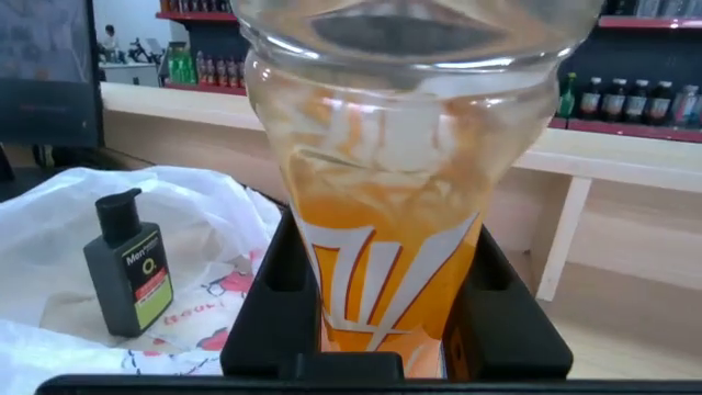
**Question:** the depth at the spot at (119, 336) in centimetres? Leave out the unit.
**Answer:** 34.5

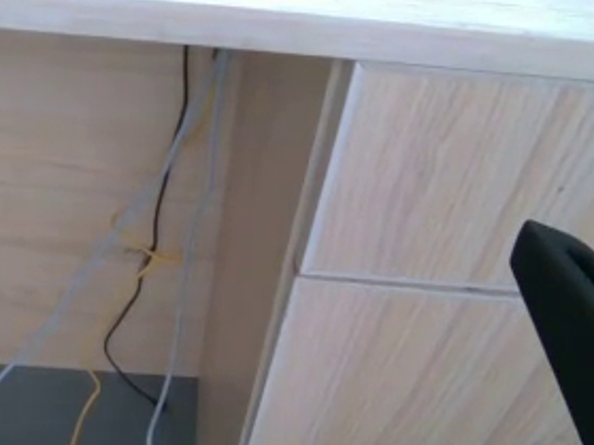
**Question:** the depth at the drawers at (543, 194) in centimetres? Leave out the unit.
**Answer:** 37.8

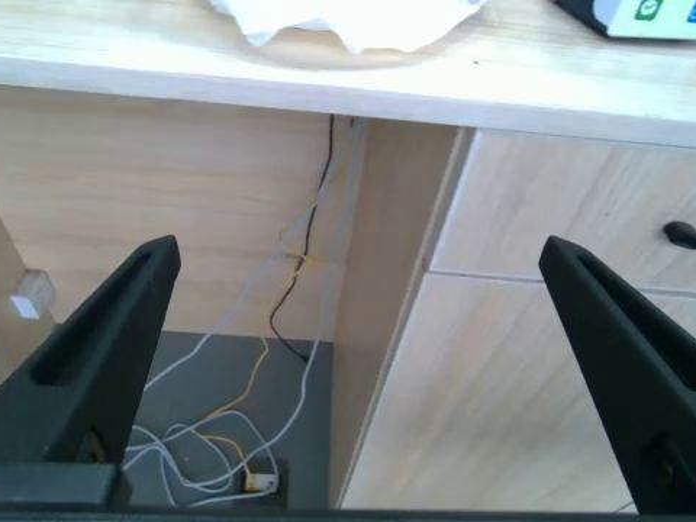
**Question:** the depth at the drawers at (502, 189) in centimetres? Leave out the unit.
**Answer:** 34.9

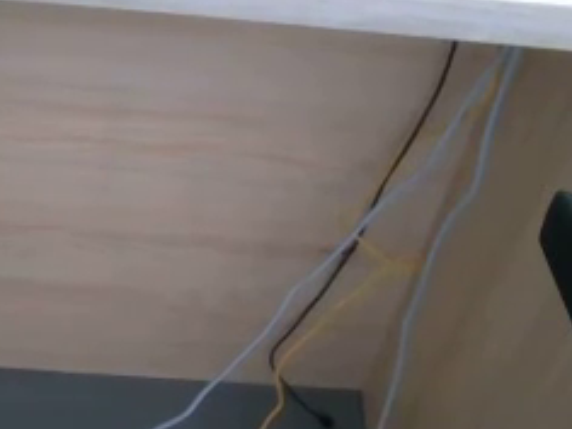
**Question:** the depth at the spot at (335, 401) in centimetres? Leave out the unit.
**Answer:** 122.5

